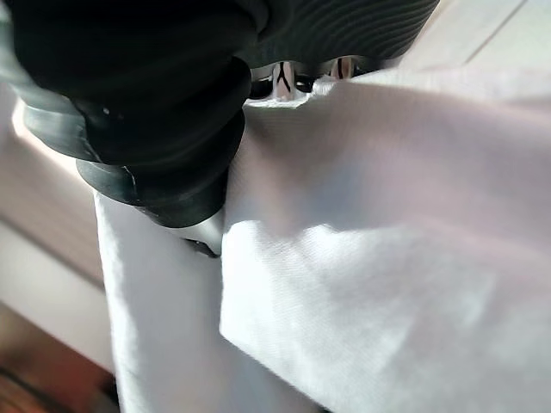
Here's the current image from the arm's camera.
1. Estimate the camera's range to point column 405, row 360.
7.1 centimeters.
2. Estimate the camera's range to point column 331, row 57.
8.3 centimeters.
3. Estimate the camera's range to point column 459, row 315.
7.3 centimeters.
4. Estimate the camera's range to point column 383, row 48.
8.3 centimeters.
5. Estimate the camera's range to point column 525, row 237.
8.3 centimeters.
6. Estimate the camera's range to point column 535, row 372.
6.3 centimeters.
